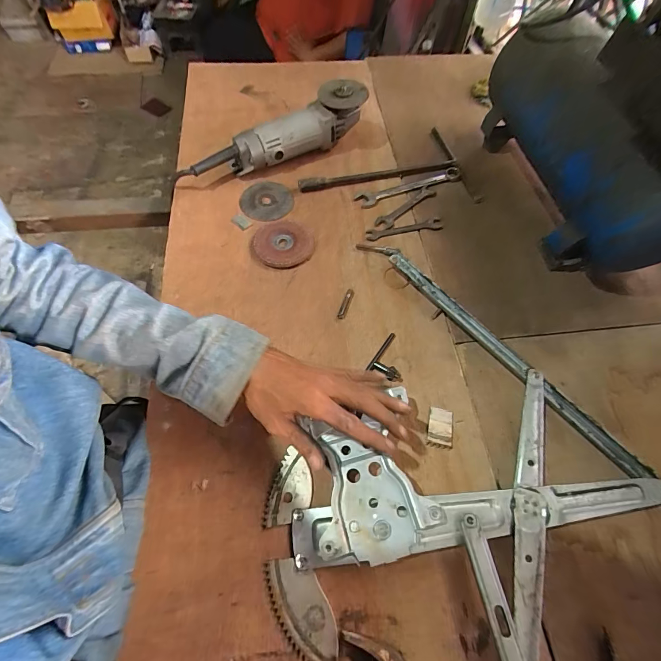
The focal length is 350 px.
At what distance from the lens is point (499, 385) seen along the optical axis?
43.4cm

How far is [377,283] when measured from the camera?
0.503m

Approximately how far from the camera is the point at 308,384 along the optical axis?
0.332 metres

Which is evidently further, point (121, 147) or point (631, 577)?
point (121, 147)

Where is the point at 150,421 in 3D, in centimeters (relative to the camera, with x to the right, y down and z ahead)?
(-20.8, 10.5, 40.2)

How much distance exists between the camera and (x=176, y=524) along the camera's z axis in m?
0.356

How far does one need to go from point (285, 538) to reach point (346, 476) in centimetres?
8.6

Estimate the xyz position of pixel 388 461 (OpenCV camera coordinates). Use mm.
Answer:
(60, 137, 363)

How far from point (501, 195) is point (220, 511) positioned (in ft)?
2.059

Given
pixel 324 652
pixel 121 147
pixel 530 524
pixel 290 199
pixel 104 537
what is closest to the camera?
pixel 104 537

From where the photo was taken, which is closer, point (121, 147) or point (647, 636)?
point (647, 636)

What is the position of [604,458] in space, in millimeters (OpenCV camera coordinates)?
(316, 148, 400)

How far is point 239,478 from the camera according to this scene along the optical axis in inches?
14.89

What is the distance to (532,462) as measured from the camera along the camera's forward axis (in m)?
0.374

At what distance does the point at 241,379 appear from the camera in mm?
341

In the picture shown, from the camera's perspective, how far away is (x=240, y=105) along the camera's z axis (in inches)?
26.96

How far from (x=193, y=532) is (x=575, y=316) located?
0.551m

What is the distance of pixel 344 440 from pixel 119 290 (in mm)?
283

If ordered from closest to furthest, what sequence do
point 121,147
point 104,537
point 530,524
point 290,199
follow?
point 104,537
point 530,524
point 290,199
point 121,147

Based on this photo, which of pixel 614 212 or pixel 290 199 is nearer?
pixel 614 212

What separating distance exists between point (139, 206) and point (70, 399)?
1.407 feet

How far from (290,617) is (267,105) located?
80.6 centimetres

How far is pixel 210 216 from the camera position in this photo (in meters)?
0.552
